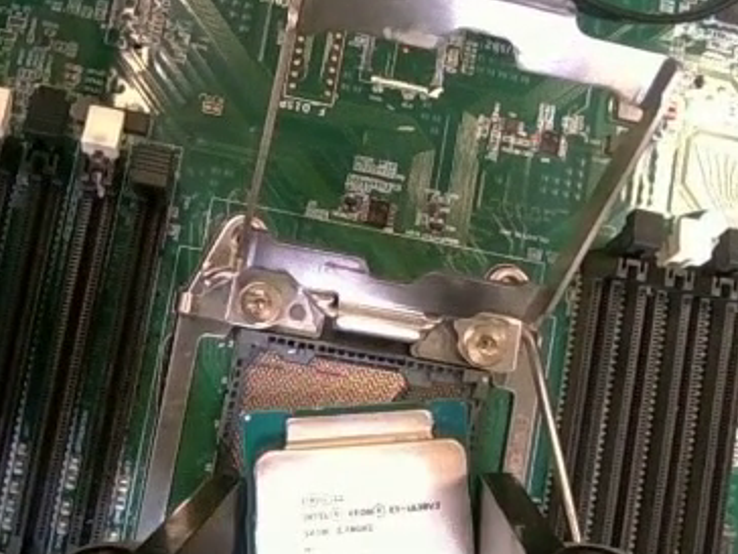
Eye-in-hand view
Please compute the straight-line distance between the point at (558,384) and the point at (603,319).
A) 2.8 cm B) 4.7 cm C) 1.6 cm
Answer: C) 1.6 cm
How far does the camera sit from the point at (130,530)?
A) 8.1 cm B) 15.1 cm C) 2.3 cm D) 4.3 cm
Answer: B) 15.1 cm
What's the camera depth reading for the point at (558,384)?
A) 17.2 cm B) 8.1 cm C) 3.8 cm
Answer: A) 17.2 cm
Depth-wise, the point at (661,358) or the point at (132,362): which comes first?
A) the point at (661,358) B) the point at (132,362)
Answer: B) the point at (132,362)
